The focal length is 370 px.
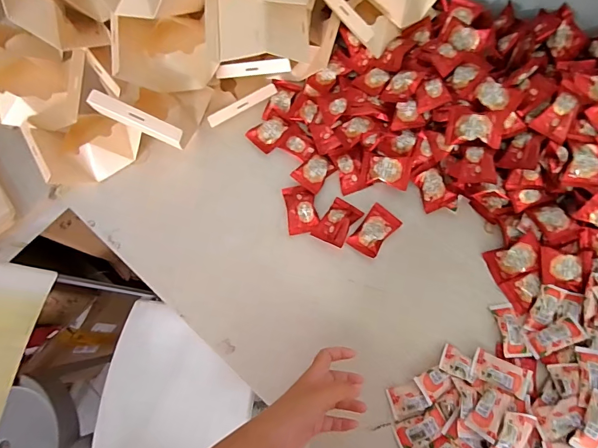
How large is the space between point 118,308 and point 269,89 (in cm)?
86.7

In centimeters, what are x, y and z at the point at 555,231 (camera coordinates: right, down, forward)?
(36.7, 1.1, 49.8)

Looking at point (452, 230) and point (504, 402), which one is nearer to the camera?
point (504, 402)

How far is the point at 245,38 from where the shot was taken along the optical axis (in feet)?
1.87

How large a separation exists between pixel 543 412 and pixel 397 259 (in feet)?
0.89

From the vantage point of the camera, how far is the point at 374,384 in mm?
519

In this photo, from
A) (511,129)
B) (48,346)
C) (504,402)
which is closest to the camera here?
(504,402)

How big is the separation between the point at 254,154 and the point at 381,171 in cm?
21.8

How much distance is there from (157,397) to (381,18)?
0.88m

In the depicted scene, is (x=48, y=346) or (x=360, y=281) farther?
(x=48, y=346)

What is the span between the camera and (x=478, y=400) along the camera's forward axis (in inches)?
18.76

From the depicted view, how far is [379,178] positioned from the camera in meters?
0.59

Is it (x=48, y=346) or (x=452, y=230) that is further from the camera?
(x=48, y=346)

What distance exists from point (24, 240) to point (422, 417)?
28.69 inches

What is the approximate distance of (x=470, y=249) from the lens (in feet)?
1.82

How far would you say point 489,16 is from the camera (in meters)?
0.57

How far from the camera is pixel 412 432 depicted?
0.49 metres

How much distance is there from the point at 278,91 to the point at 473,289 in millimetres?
463

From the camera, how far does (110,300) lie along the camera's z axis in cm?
113.0

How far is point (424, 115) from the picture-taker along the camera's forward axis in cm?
57.7

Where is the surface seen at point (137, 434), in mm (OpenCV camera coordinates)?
(-341, 452, 838)

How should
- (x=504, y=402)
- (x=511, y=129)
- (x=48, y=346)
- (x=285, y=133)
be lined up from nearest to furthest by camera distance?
(x=504, y=402), (x=511, y=129), (x=285, y=133), (x=48, y=346)

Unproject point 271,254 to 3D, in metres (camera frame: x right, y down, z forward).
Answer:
(-0.042, 0.048, 0.606)
